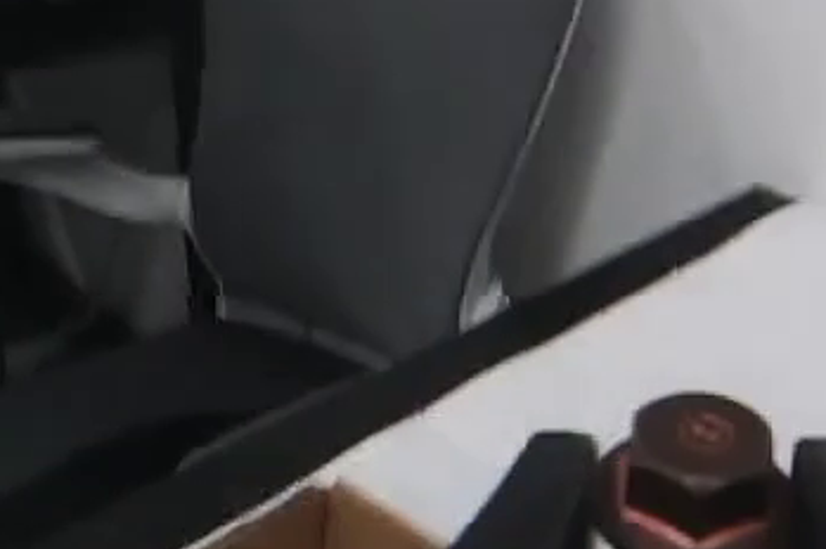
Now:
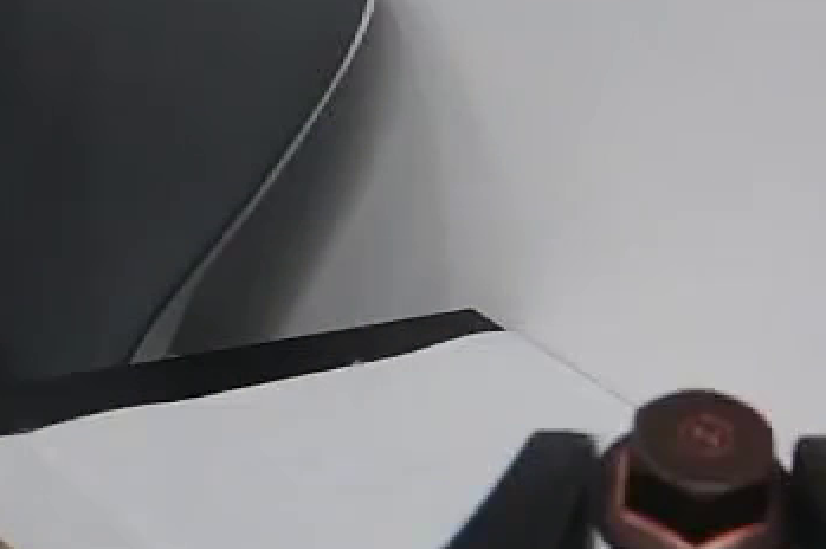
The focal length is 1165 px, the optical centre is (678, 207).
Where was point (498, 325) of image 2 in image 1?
[789, 196]
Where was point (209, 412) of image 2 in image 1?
[565, 351]
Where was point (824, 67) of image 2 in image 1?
out of view
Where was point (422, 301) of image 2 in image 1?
[707, 183]
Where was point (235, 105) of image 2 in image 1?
[494, 31]
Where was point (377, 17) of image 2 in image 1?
out of view
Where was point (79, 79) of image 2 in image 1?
[343, 31]
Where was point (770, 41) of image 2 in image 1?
out of view
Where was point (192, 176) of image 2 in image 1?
[471, 108]
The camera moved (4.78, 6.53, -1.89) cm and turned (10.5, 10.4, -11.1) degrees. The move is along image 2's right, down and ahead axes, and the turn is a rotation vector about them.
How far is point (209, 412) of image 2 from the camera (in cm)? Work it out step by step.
In image 1: (565, 351)
Lens distortion: small
With the camera's turn undone = (565, 351) rotated by (-10.5, -10.4, 11.1) degrees = (287, 536)
Shift in y = 536 - 412 = 124 px
Pixels from centre = 536 - 207 = 329 px
Depth = (focal length × move down - pixels from centre × move ahead) / shift = (1165 × 6.53 - 329 × (-1.89)) / 124 = (7607.45 - (-621.81)) / 124 = 8229.26 / 124 = 66.4 cm
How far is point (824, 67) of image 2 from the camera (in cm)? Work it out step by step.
In image 1: out of view, so can't triangulate
Depth by eye ≈ 74.6 cm
